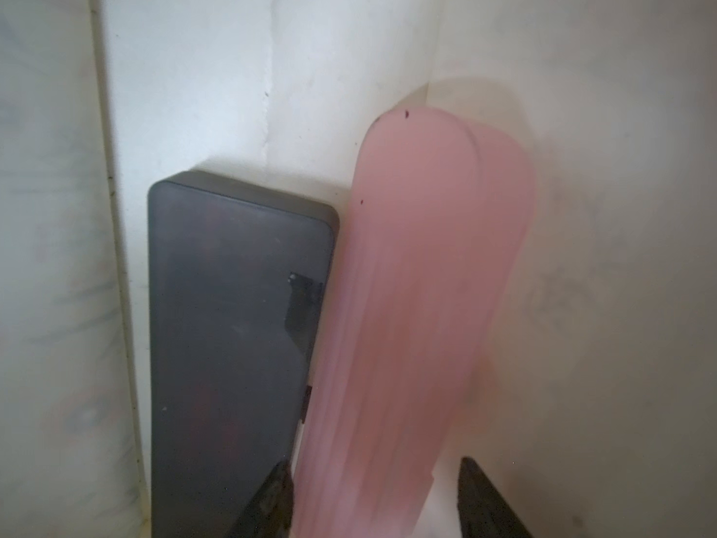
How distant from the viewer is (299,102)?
107 mm

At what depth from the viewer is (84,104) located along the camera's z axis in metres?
0.108

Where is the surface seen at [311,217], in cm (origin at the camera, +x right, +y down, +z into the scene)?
(-1.5, -1.5, 10.5)

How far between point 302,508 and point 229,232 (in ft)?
0.345

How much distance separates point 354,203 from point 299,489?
0.111 meters

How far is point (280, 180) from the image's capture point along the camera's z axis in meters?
0.117

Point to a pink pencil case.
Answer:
(426,285)

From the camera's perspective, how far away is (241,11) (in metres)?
0.101

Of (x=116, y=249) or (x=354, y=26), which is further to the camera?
(x=116, y=249)

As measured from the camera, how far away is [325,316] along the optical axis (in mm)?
120

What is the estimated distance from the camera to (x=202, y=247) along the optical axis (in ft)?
0.361

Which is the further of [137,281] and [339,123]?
[137,281]

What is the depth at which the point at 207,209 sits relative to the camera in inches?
4.13

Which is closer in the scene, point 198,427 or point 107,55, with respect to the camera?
point 107,55

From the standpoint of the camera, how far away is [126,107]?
112mm

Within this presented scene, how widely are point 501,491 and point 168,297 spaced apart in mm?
127

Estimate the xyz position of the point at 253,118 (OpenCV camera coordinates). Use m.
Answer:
(-0.034, -0.045, 0.110)

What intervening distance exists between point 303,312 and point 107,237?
79mm

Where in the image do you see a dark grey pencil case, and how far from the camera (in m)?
[229, 336], 0.124 m
